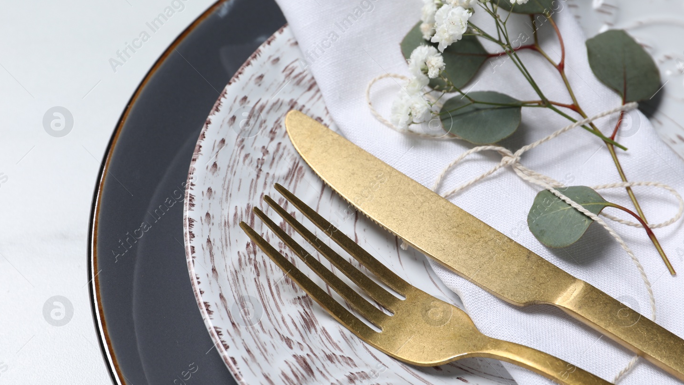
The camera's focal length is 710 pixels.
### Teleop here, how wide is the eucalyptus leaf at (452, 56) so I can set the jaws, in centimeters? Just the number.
1.8

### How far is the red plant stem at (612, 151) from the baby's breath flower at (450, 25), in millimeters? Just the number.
61

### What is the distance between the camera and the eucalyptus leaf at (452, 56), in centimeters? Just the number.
22.2

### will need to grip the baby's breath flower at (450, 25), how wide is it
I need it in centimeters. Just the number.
1.0

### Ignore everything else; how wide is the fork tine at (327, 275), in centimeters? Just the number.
0.3

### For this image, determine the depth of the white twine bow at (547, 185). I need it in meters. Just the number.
0.206

